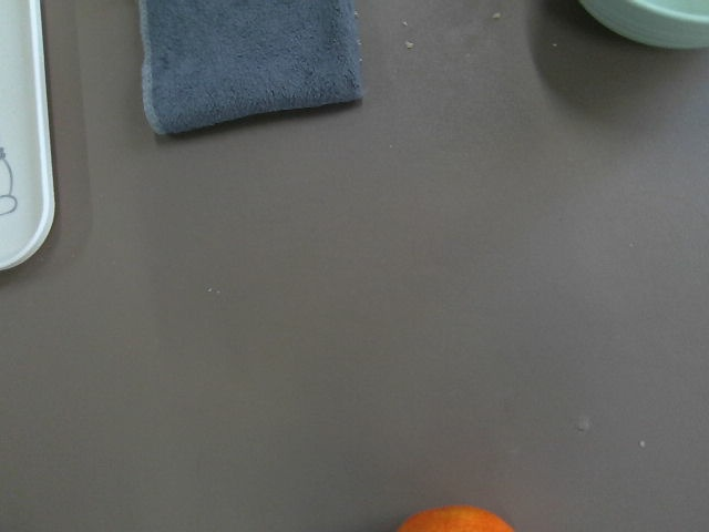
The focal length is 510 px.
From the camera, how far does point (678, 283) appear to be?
10.37 inches

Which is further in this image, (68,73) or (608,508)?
(68,73)

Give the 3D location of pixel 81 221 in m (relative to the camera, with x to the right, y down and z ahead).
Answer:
(-0.169, -0.027, 0.315)

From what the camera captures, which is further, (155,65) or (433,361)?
(155,65)

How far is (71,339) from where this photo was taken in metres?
0.306

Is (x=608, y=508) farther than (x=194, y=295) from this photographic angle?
No

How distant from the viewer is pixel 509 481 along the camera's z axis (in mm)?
261

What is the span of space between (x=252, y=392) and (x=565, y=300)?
0.582 feet

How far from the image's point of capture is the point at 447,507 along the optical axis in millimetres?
240

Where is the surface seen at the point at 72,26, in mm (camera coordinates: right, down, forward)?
(-187, -158, 337)

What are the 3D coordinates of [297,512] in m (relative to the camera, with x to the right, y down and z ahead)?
(-0.031, 0.133, 0.273)

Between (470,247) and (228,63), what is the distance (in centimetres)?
18.1

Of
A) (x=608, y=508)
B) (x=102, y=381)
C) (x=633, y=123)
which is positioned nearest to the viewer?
(x=608, y=508)

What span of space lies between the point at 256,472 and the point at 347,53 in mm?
242

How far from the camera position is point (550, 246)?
27.5 centimetres

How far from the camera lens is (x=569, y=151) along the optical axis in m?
0.280

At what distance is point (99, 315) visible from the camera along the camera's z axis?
305 mm

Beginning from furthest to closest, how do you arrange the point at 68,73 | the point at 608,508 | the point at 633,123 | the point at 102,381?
the point at 68,73 → the point at 102,381 → the point at 633,123 → the point at 608,508

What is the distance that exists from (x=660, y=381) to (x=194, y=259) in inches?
10.27

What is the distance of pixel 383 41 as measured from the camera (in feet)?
1.001

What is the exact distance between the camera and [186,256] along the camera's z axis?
0.303 metres

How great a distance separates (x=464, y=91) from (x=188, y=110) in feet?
0.537
